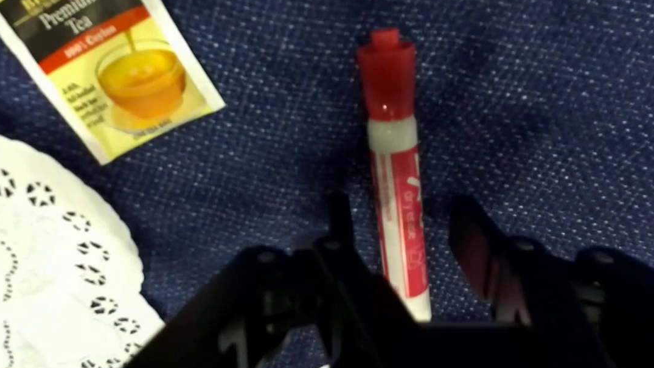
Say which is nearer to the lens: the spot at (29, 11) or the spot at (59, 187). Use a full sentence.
Of the spot at (59, 187) and the spot at (29, 11), the one nearer the lens is the spot at (29, 11).

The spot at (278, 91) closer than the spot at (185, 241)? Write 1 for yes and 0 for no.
1

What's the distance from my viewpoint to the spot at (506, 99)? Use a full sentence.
In camera coordinates, the spot at (506, 99) has a depth of 0.150 m.

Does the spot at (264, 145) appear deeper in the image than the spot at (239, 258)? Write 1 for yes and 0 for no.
1

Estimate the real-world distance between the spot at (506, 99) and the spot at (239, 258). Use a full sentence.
In the real scene, the spot at (506, 99) and the spot at (239, 258) are separated by 0.101 m, point to point.

